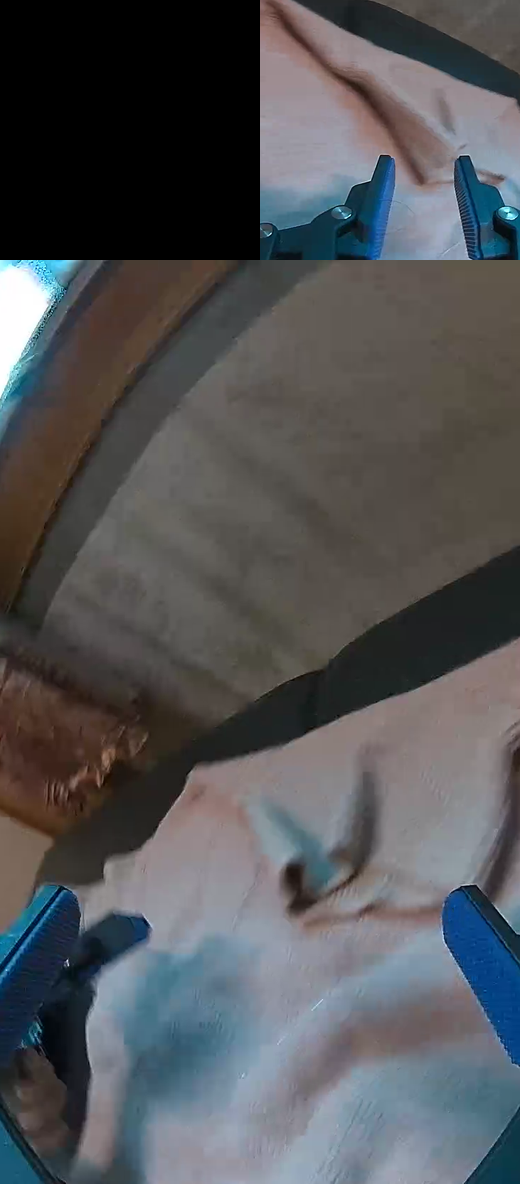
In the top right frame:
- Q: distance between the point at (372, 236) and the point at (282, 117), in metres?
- 0.113 metres.
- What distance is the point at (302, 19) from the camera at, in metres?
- 0.182 metres.
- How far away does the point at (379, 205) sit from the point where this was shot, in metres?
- 0.089 metres.
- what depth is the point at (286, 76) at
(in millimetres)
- 174 millimetres.
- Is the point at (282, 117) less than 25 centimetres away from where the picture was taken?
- Yes.
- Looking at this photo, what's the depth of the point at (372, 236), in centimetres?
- 7.6 centimetres.
